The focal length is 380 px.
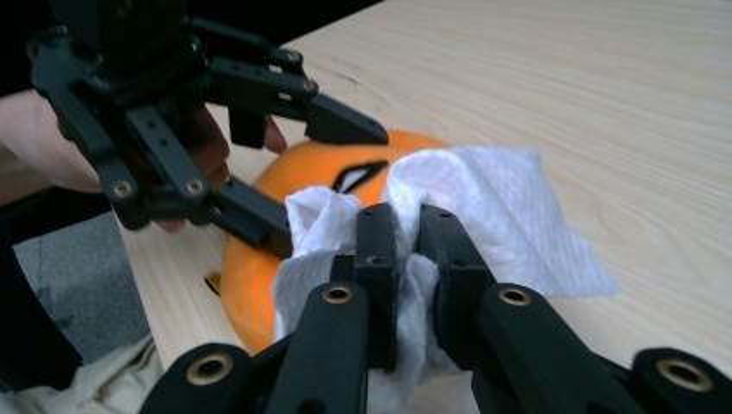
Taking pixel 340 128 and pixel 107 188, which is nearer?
pixel 107 188

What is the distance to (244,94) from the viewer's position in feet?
0.573

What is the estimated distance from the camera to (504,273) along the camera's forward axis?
105mm

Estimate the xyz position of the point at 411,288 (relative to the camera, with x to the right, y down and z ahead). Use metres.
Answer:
(0.010, 0.018, 0.084)

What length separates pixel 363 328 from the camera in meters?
0.061

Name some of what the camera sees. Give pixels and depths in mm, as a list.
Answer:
- wipe (492, 199): 119 mm

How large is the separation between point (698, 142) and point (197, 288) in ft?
1.122

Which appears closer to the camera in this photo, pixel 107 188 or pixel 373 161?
pixel 107 188

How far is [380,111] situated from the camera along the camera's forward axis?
353 mm

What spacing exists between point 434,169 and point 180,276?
0.202 metres

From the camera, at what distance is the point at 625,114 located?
28.3 centimetres

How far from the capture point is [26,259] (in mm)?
1374

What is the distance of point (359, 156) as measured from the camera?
171mm

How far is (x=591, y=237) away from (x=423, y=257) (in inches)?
6.60

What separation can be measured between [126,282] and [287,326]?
1355 millimetres

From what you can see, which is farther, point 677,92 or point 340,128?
point 677,92

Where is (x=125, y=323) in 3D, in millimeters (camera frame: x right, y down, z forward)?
(-698, 339, 1082)

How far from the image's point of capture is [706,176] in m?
0.226
